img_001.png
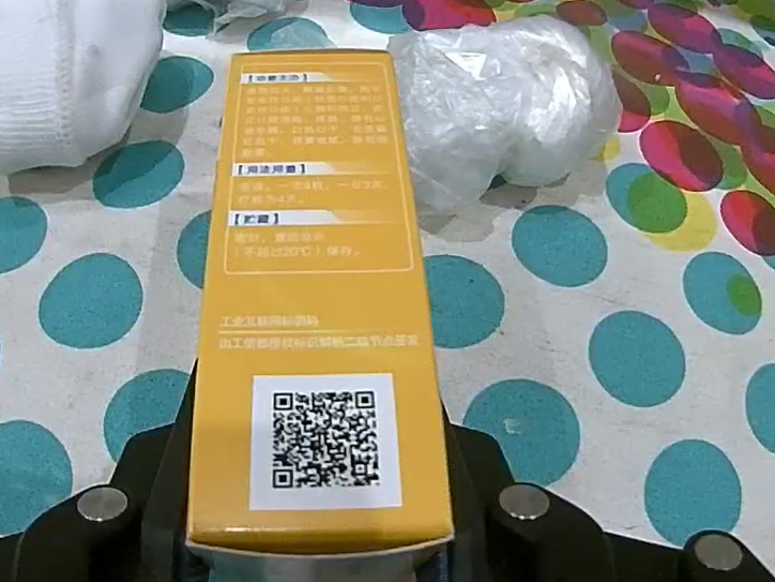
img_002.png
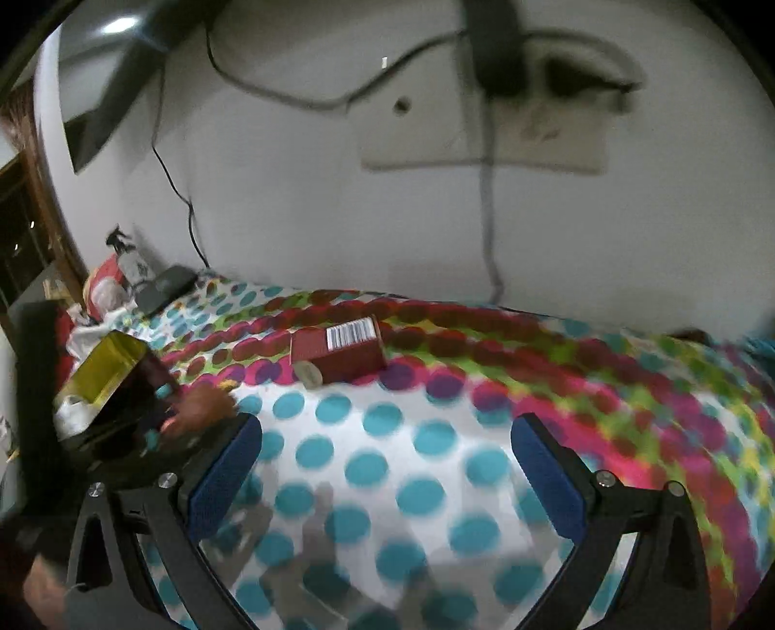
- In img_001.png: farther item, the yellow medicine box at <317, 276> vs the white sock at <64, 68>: The white sock.
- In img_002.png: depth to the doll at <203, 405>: 6.1in.
